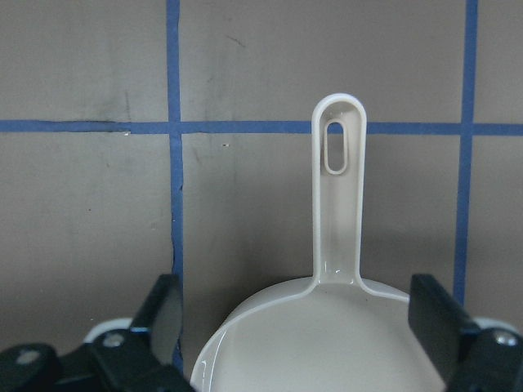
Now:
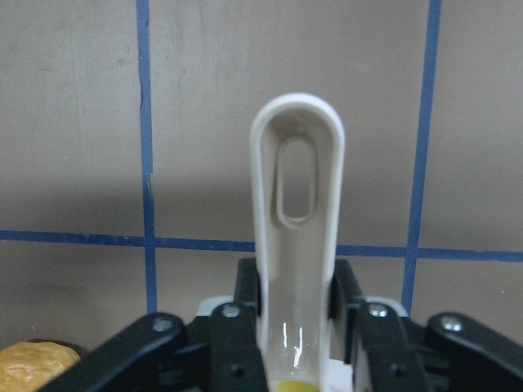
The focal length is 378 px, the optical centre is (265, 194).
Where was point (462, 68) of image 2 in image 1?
[495, 216]
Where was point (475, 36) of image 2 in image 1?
[507, 184]
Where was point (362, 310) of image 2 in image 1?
on the gripper
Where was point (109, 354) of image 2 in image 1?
on the gripper
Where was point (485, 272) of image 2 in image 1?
out of view
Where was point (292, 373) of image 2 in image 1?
out of view
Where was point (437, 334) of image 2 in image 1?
on the gripper
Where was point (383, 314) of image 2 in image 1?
on the gripper
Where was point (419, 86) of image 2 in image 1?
[454, 235]
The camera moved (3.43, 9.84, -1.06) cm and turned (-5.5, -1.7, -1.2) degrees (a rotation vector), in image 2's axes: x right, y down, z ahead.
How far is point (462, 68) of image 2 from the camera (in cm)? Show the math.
Match in image 1: (495, 216)
Lens distortion: small
Corrected for the turn = (495, 216) rotated by (5.5, 1.7, 1.2) degrees = (510, 185)
Shift in y = 185 - 68 = 117 px
Pixels from centre = 185 - 194 = -9 px
Depth = (focal length * move down - pixels from centre * move ahead) / shift = (378 * 9.84 - (-9) * (-1.06)) / 117 = (3719.52 - 9.54) / 117 = 3709.98 / 117 = 31.7 cm
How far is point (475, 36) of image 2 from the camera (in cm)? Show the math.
Match in image 1: (507, 184)
Lens distortion: small
Corrected for the turn = (507, 184) rotated by (5.5, 1.7, 1.2) degrees = (525, 152)
Shift in y = 152 - 36 = 116 px
Pixels from centre = 152 - 194 = -42 px
Depth = (focal length * move down - pixels from centre * move ahead) / shift = (378 * 9.84 - (-42) * (-1.06)) / 116 = (3719.52 - 44.52) / 116 = 3675 / 116 = 31.7 cm
